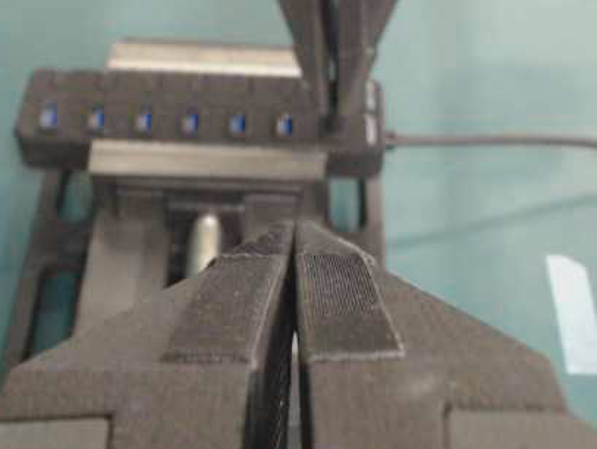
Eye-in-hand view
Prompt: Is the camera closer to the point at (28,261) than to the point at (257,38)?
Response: yes

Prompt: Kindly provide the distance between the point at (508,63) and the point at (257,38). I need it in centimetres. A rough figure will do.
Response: 14

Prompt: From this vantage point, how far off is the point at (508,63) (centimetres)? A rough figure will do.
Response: 51

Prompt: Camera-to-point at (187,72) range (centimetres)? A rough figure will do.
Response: 42

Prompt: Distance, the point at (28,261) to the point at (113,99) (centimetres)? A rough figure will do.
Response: 8

